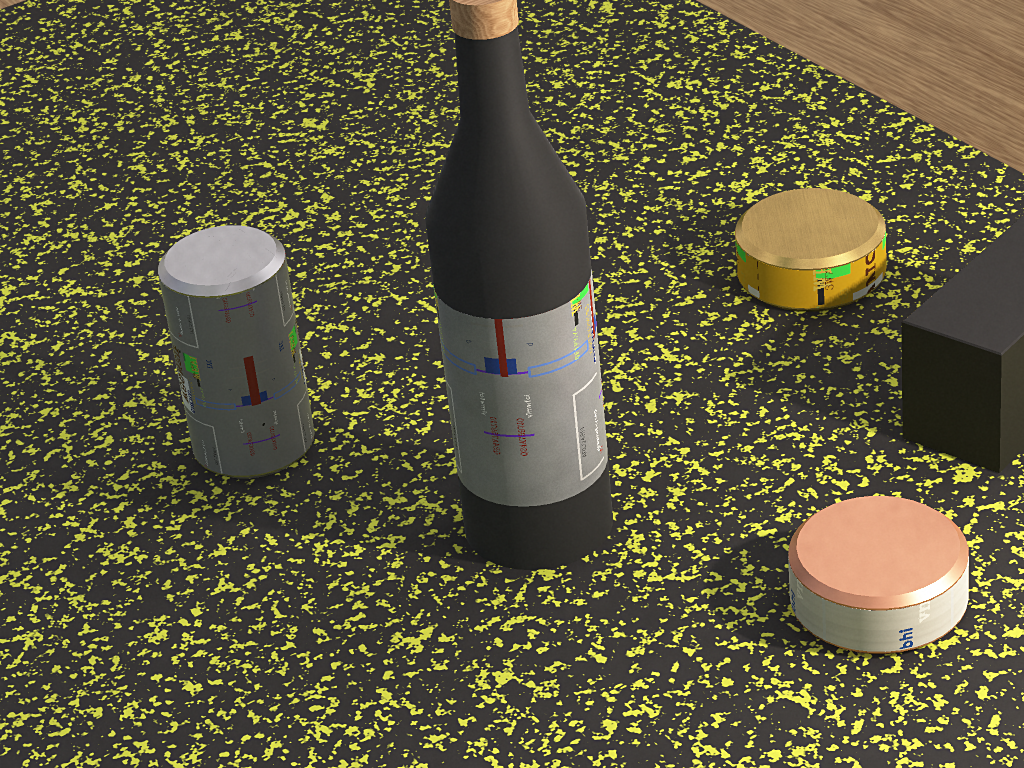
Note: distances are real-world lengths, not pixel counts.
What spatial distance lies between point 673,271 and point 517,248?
0.334 metres

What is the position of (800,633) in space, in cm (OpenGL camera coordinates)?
(13.8, -11.9, -126.5)

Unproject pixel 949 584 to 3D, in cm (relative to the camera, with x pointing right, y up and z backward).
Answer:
(20.4, -9.3, -123.6)

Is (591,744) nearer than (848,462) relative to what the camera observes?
Yes

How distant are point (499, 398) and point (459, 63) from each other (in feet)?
0.548

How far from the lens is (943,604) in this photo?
123.7cm

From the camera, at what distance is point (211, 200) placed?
165.7 centimetres

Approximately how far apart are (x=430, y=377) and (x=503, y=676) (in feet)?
0.852

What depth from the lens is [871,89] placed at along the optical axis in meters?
3.144

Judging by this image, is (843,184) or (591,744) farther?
(843,184)

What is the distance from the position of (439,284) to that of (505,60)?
0.394 feet

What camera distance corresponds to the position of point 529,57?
1.775m

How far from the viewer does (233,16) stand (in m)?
1.867

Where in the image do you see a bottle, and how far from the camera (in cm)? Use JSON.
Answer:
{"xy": [516, 315], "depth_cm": 123.8}

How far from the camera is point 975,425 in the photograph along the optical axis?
1.347 m

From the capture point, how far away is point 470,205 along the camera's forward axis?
1.218 metres

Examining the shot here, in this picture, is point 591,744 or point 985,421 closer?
point 591,744

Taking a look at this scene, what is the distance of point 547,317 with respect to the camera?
1243 mm
